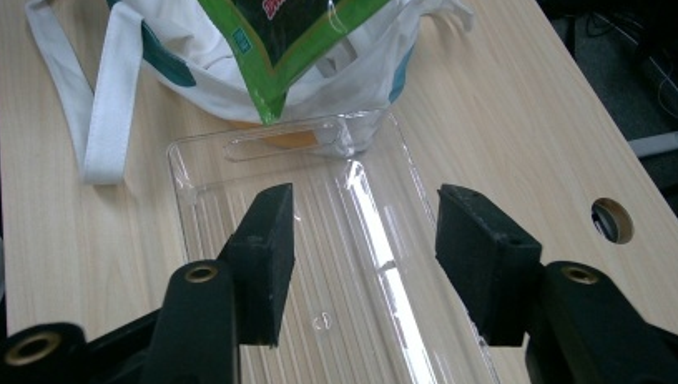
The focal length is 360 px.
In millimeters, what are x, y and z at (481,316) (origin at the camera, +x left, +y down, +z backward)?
(-31, 27, -78)

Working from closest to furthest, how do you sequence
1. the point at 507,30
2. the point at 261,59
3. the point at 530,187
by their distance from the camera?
1. the point at 261,59
2. the point at 530,187
3. the point at 507,30

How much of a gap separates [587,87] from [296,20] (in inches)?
16.77

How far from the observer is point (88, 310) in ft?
0.808

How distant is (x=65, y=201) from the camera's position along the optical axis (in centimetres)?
26.8

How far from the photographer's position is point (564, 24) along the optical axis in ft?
4.847

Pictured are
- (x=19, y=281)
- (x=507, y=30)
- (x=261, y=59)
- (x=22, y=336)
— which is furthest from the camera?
(x=507, y=30)

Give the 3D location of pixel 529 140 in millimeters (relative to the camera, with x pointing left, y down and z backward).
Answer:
(-203, -55, -386)

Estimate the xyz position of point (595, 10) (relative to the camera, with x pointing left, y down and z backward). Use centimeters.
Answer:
(-107.3, -75.8, -150.5)

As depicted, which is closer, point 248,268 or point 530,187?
point 248,268

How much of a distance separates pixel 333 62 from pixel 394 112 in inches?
3.07

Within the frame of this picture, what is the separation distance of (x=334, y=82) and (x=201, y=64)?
15.6 cm

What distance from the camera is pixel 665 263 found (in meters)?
0.365

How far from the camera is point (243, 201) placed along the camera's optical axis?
29.5cm

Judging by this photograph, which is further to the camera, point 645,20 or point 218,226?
point 645,20

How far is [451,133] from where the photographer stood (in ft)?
1.202

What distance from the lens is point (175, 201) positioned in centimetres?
28.4

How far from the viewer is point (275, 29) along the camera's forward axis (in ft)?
0.568

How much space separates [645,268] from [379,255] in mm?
275

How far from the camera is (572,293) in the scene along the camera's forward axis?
62 millimetres

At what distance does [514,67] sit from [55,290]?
48.8 cm

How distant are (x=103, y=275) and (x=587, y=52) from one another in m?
1.787
